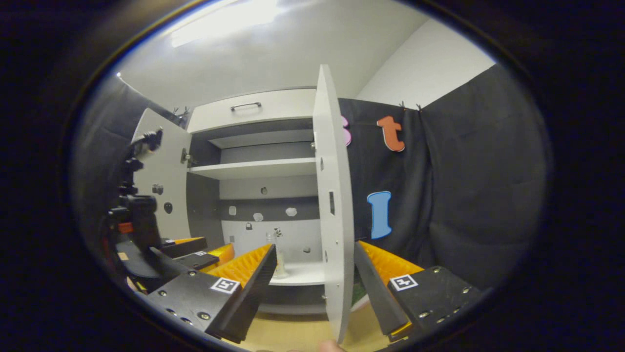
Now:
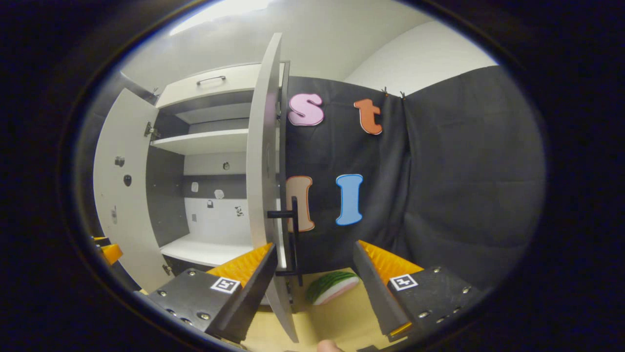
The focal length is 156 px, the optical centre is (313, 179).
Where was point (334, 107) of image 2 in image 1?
[359, 128]
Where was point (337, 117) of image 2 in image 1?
[363, 137]
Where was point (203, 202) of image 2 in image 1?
[241, 225]
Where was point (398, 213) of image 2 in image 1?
[423, 224]
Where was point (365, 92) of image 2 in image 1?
[385, 108]
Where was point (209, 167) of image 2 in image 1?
[246, 192]
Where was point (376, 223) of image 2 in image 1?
[404, 235]
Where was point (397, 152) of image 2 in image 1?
[420, 166]
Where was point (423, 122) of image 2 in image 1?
[441, 135]
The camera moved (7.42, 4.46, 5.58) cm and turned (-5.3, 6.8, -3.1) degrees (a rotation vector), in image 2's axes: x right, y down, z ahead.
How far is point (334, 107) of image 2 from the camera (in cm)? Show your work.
Same point in image 1: (359, 128)
Lens distortion: too large to triangulate
Depth ≈ 75.8 cm
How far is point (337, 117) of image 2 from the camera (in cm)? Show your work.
Same point in image 1: (363, 137)
Lens distortion: too large to triangulate
Depth ≈ 75.9 cm
